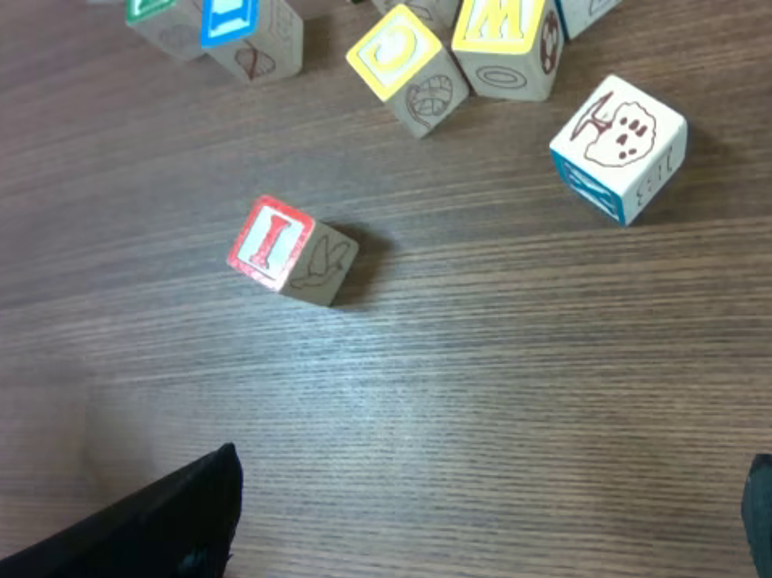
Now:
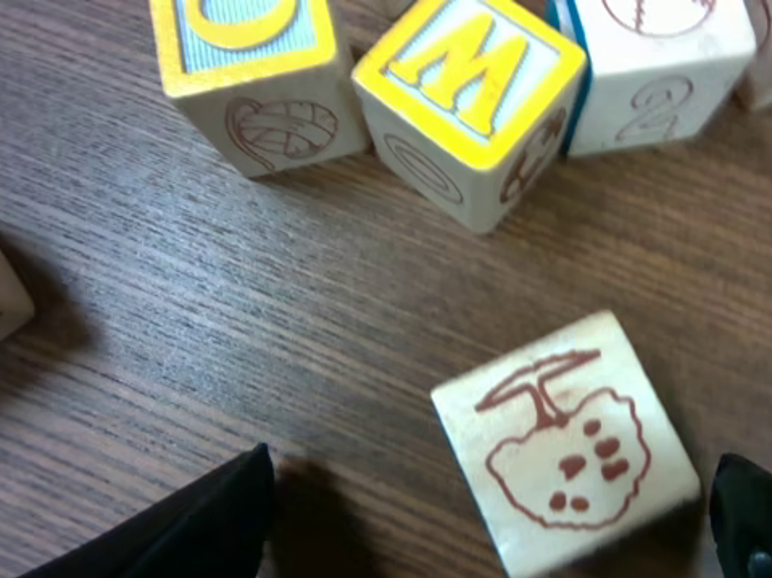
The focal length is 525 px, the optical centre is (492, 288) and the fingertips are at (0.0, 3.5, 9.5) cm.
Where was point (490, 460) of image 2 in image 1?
[585, 155]
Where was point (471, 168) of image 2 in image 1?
[521, 54]
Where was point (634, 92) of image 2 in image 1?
out of view
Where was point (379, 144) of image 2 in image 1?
[475, 83]
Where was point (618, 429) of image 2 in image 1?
[635, 115]
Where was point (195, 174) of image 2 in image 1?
[395, 152]
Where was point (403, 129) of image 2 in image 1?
[484, 58]
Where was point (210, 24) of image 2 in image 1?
[383, 64]
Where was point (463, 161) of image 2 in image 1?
[516, 53]
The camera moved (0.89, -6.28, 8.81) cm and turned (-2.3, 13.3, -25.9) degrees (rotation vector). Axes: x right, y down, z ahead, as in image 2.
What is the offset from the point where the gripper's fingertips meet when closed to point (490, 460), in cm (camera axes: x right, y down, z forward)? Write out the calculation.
In image 1: (585, 155)
Lens distortion: small
With the camera's turn undone = (585, 155) rotated by (2.3, -13.3, 25.9) degrees = (519, 163)
Shift in y = 163 - 460 = -297 px
Pixels from centre = 163 - 288 = -125 px
Depth = (focal length * move down - pixels from centre * move ahead) / shift = (525 * (-6.28) - (-125) * 8.81) / (-297) = (-3297 - (-1101.25)) / (-297) = -2195.75 / (-297) = 7.4 cm
Right of the camera = (x - centre x) * depth / focal length = (490 - 492) * 7.4 / 525 = 0.0 cm
Down from the camera = (y - centre y) * depth / focal length = (460 - 288) * 7.4 / 525 = 2.4 cm
From the fingertips = (right, down, depth) - fingertips = (0.0, 2.4, 7.4) - (0.0, 3.5, 9.5) = (0.0, -1.1, -2.1) cm
Between the fingers? no
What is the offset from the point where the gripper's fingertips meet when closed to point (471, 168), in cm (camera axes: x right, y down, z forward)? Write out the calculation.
In image 1: (521, 54)
Lens distortion: small
With the camera's turn undone = (521, 54) rotated by (2.3, -13.3, 25.9) degrees = (508, 41)
Shift in y = 41 - 168 = -127 px
Pixels from centre = 41 - 288 = -247 px
Depth = (focal length * move down - pixels from centre * move ahead) / shift = (525 * (-6.28) - (-247) * 8.81) / (-127) = (-3297 - (-2176.07)) / (-127) = -1120.93 / (-127) = 8.8 cm
Right of the camera = (x - centre x) * depth / focal length = (471 - 492) * 8.8 / 525 = -0.4 cm
Down from the camera = (y - centre y) * depth / focal length = (168 - 288) * 8.8 / 525 = -2.0 cm
From the fingertips = (right, down, depth) - fingertips = (-0.4, -2.0, 8.8) - (0.0, 3.5, 9.5) = (-0.4, -5.5, -0.7) cm
Between the fingers? no
